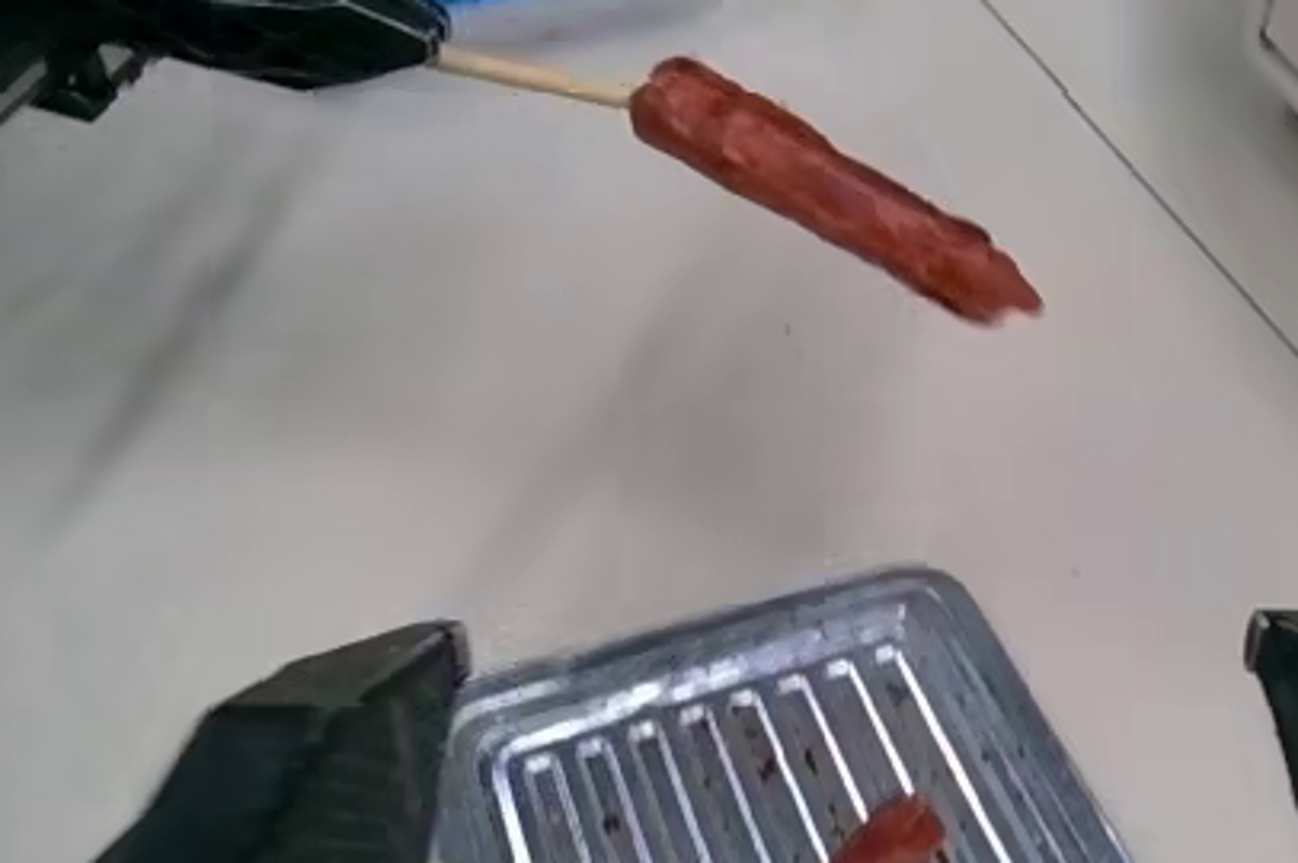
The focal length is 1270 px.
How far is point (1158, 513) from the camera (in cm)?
34.8
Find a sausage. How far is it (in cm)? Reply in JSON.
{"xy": [692, 113], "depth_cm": 24.4}
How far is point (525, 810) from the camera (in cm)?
27.6
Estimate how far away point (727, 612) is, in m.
0.305
